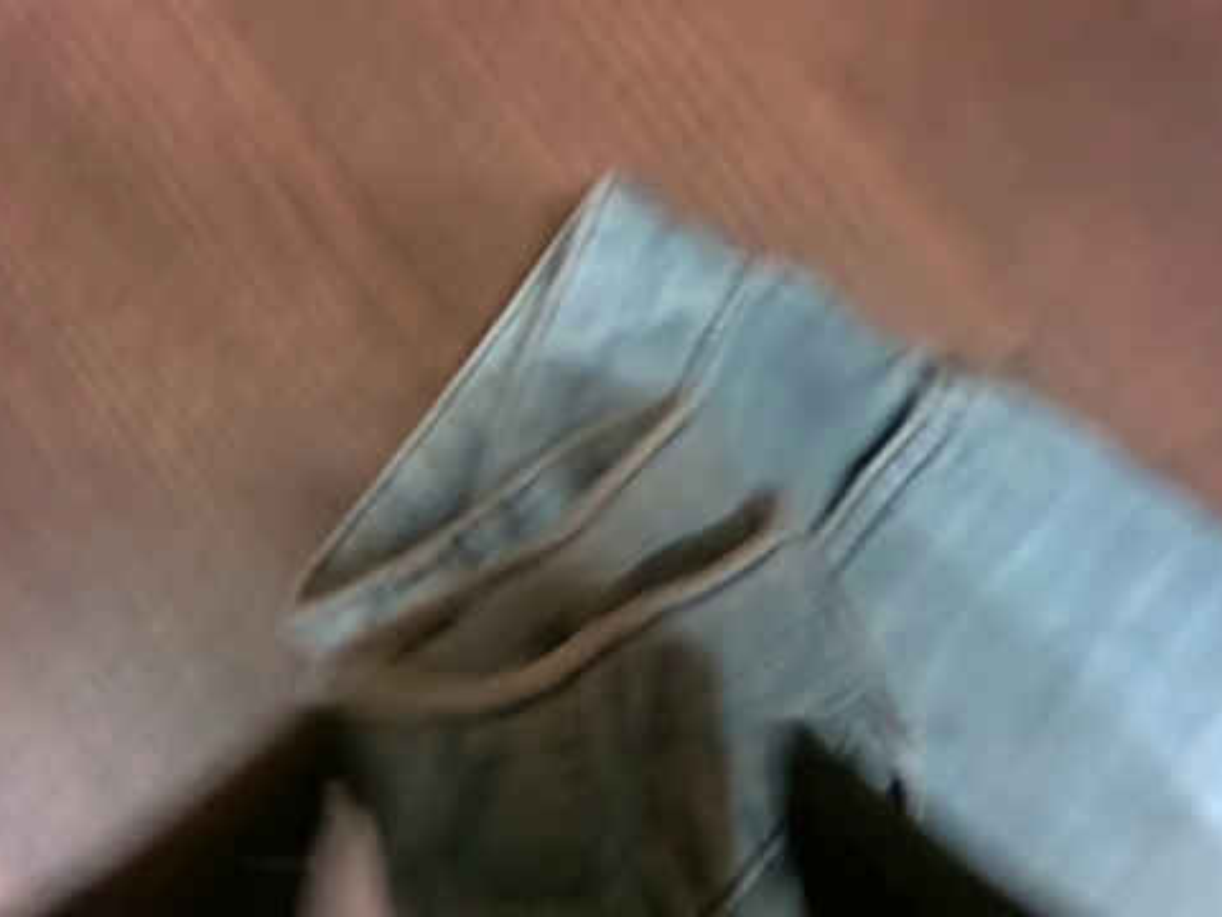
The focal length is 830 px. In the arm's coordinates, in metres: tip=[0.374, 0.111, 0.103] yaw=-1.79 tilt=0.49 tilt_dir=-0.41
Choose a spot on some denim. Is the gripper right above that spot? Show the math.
Denim: pixel (1129, 661)
Spot straight below the gripper: (517, 617)
Offset right in the image ~ 0.163 m
Offset up in the image ~ -0.015 m
Image right, in the arm's axes = (cos(yaw), sin(yaw)) = (cos(-1.79), sin(-1.79)) = (-0.217, -0.976)
Image up, in the arm's axes = (-sin(yaw), cos(yaw)) = (0.976, -0.217)
Move = offset right * image right + offset up * image up = 0.163 * (-0.217, -0.976) + (-0.015) * (0.976, -0.217) = (-0.050, -0.156) m
New position = tip + move = (0.374, 0.111) + (-0.050, -0.156) = (0.324, -0.045) m
Length of the move = sqrt((-0.050)**2 + (-0.156)**2) = 0.164 m
Lined up (within 0.02 m)? 0.164 >= 0.02, so no
